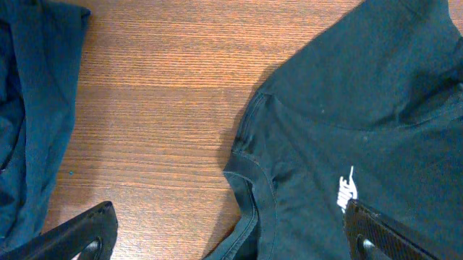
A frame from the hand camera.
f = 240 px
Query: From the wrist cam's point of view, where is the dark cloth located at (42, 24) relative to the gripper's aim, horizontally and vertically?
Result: Left: 0.168 m, up: 0.066 m
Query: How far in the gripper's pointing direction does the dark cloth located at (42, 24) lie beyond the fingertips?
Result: 0.155 m
